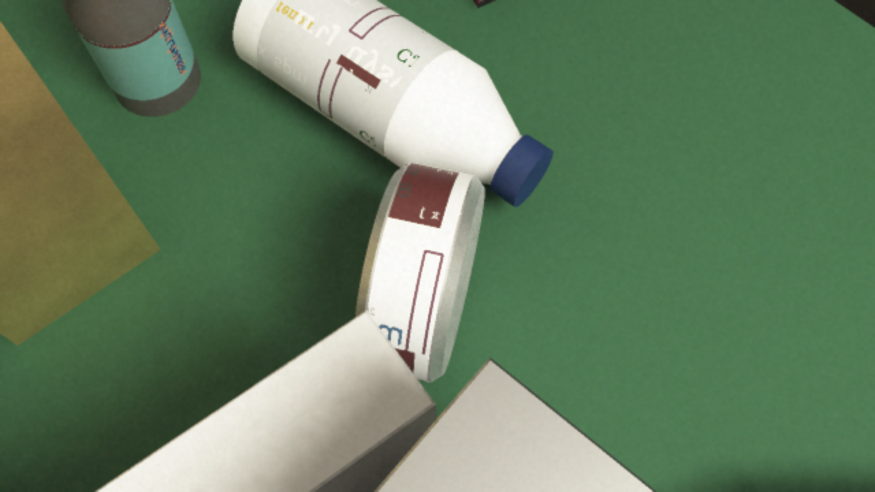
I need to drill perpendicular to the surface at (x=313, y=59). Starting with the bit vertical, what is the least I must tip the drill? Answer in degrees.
around 45°
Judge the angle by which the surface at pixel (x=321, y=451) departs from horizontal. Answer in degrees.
around 0°
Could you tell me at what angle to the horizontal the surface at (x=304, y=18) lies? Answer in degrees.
around 19°
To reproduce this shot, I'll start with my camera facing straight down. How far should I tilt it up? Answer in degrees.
around 24°
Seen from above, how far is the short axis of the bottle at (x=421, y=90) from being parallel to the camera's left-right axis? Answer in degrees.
around 53°
